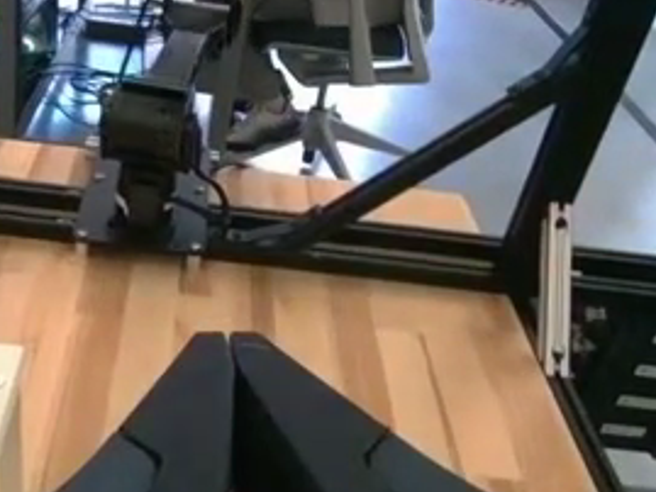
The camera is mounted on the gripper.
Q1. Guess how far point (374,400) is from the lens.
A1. 672 millimeters

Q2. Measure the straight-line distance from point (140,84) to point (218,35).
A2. 112 millimeters

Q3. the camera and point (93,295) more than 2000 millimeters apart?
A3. no

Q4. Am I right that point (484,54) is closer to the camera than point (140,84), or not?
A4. no

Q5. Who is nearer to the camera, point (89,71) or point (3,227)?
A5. point (3,227)

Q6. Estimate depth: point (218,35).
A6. 764 millimeters

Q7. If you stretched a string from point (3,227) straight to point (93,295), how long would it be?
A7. 134 millimeters

